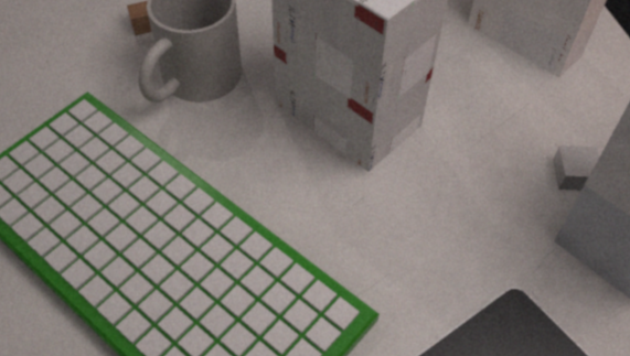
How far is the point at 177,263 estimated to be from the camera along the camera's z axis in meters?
0.487

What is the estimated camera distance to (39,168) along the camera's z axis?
1.745ft

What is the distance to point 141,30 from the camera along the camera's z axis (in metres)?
0.638

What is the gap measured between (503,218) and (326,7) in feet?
0.669

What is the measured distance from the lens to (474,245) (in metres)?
0.520

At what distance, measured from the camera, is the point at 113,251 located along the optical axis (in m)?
0.492

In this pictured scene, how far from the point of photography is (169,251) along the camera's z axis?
49.2cm

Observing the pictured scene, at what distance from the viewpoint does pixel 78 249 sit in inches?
19.37

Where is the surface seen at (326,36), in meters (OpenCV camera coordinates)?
(0.007, -0.096, 0.486)

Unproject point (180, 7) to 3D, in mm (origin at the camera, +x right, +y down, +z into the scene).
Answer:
(-112, -143, 591)

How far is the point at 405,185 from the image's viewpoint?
21.62 inches

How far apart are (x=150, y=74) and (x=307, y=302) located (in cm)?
20.8

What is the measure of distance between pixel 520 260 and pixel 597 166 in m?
0.097
